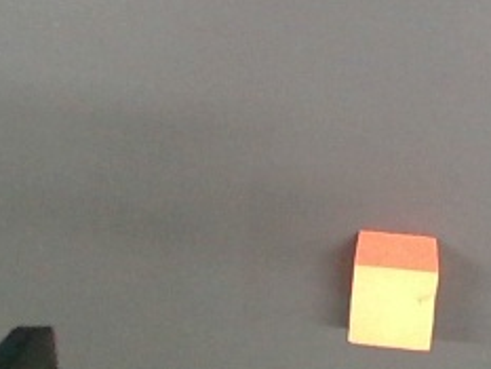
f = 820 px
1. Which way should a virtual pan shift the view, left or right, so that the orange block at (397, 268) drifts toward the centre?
right
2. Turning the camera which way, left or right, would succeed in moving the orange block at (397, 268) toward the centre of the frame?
right
